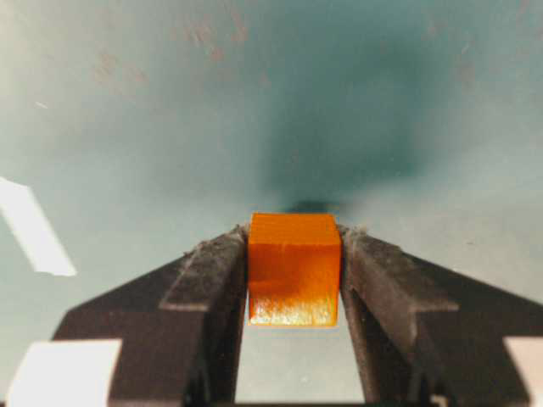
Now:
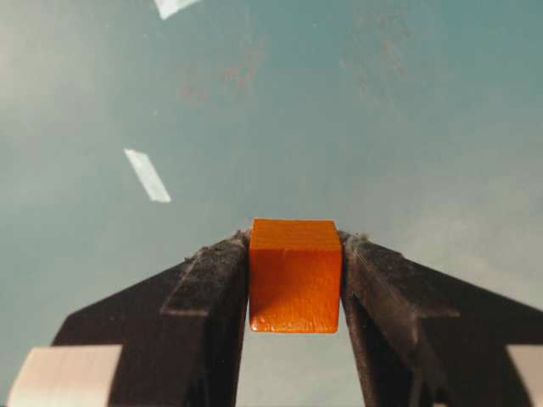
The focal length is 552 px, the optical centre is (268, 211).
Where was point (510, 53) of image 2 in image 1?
out of view
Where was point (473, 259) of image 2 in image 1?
out of view
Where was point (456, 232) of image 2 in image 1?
out of view
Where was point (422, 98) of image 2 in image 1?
out of view
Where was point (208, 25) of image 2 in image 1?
out of view
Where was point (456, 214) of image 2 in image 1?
out of view
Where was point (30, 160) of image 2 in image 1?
out of view
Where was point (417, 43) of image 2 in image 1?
out of view
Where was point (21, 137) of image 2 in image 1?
out of view
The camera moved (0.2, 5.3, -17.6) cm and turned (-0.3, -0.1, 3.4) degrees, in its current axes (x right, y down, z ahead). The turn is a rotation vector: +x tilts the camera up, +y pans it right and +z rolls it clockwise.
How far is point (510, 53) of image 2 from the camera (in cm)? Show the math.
In image 1: out of view, so can't triangulate
Depth ≈ 29.2 cm
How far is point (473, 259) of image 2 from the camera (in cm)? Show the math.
In image 1: out of view, so can't triangulate
Depth ≈ 33.0 cm
